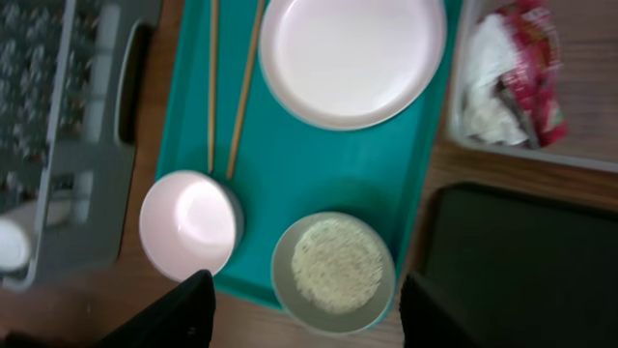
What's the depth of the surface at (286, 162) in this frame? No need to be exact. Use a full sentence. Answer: The surface at (286, 162) appears at a camera distance of 0.35 m.
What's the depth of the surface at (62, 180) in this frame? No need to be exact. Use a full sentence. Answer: The surface at (62, 180) appears at a camera distance of 0.33 m.
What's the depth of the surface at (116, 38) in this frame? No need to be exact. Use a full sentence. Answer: The surface at (116, 38) appears at a camera distance of 0.35 m.
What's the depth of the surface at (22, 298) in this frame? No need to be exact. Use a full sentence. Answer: The surface at (22, 298) appears at a camera distance of 0.46 m.
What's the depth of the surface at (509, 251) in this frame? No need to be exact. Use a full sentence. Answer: The surface at (509, 251) appears at a camera distance of 0.30 m.
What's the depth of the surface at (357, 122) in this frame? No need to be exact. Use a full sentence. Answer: The surface at (357, 122) appears at a camera distance of 0.32 m.
